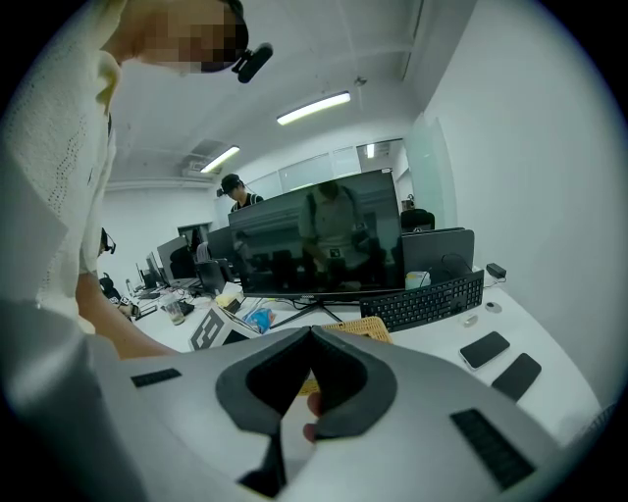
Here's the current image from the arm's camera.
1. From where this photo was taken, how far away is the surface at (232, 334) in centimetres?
Around 12.7 cm.
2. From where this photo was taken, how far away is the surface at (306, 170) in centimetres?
Around 269.1 cm.
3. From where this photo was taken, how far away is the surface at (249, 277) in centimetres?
Around 57.1 cm.
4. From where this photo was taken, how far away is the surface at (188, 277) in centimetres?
Around 80.2 cm.
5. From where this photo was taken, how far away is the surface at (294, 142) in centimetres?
Around 255.9 cm.
